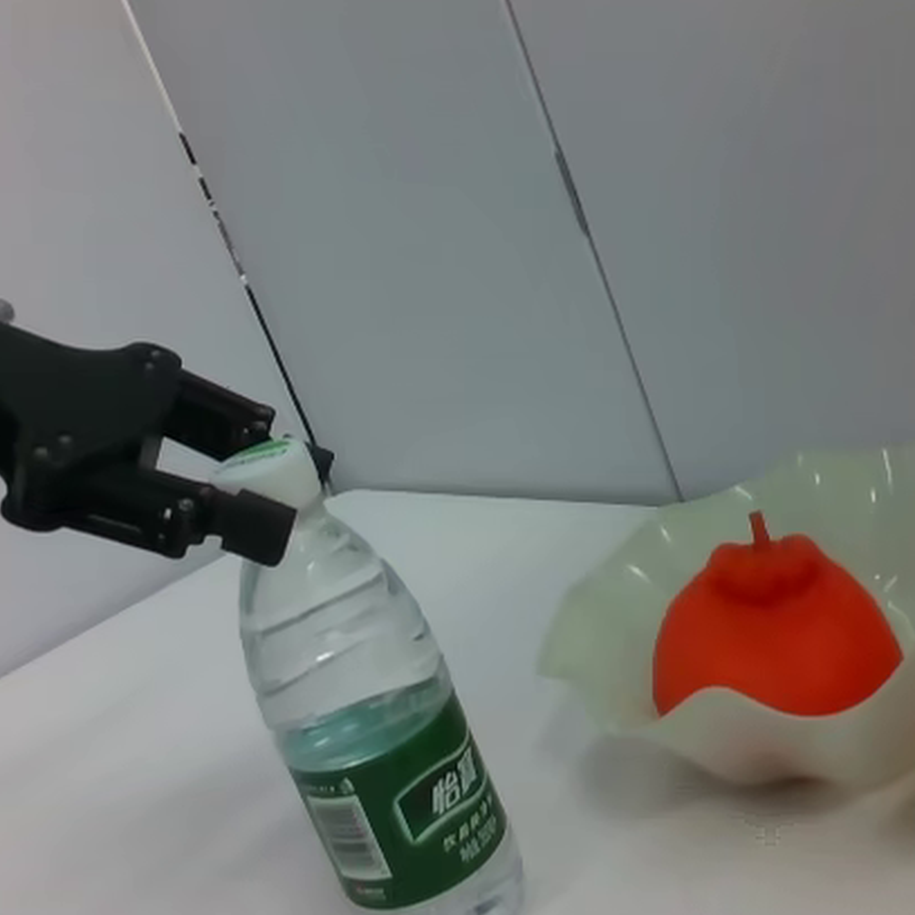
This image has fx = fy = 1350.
Please work out how wide the white cap @ 276,469 is. I need it in centimetres. Round it. Digits only. Answer: 3
If you measured straight from the bottle @ 350,682 to the white cap @ 276,469 with a ruler, what would you get (centimetres)? Round it. Digits only. Answer: 7
